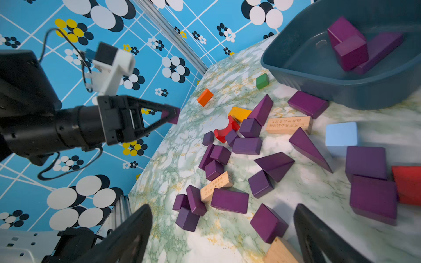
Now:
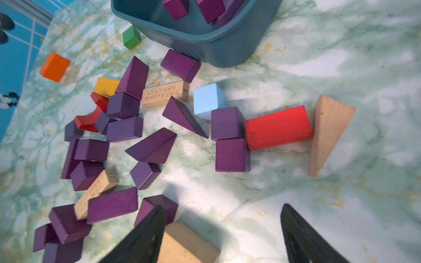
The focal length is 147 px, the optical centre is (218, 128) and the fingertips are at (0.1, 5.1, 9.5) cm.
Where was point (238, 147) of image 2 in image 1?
[387, 191]
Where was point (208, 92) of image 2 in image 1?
[346, 128]
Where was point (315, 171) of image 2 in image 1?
out of view
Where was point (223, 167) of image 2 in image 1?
[363, 207]
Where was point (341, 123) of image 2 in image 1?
out of view
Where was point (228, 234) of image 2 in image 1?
out of view
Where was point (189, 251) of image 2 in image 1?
out of view
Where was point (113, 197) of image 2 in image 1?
[230, 194]
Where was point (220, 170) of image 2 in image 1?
[357, 208]
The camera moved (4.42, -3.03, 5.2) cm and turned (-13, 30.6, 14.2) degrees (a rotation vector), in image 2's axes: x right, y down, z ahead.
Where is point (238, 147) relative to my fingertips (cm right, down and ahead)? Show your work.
Same point in image 1: (387, 191)
Lens distortion: small
Corrected for the turn = (387, 191) rotated by (13, -30.6, -14.2) degrees = (268, 120)
Disparity in x = 268 - 238 = 30 px
Pixels from centre = 268 - 218 = 50 px
Depth = (focal length * move right - pixels from centre * move ahead) / disparity = (147 * 4.42 - 50 * 5.2) / 30 = (649.74 - 260) / 30 = 389.74 / 30 = 13.0 cm
Right of the camera = (x - centre x) * depth / focal length = (238 - 218) * 13.0 / 147 = 1.8 cm
Down from the camera = (y - centre y) * depth / focal length = (147 - 128) * 13.0 / 147 = 1.7 cm
Offset = (right, down, depth) - fingertips = (1.8, 1.7, 13.0) - (0.1, 5.1, 9.5) = (1.7, -3.4, 3.5) cm
If I closed now, would that point be between the fingertips? no
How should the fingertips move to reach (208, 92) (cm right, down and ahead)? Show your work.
Same point in image 1: (346, 128)
Lens distortion: small
Corrected for the turn = (346, 128) rotated by (13, -30.6, -14.2) degrees = (241, 81)
Disparity in x = 241 - 208 = 33 px
Pixels from centre = 241 - 218 = 23 px
Depth = (focal length * move right - pixels from centre * move ahead) / disparity = (147 * 4.42 - 23 * 5.2) / 33 = (649.74 - 119.6) / 33 = 530.14 / 33 = 16.1 cm
Right of the camera ~ -1.1 cm
Down from the camera ~ -3.7 cm
Offset = (right, down, depth) - fingertips = (-1.1, -3.7, 16.1) - (0.1, 5.1, 9.5) = (-1.2, -8.8, 6.6) cm
If I closed now, would that point be between the fingertips? no
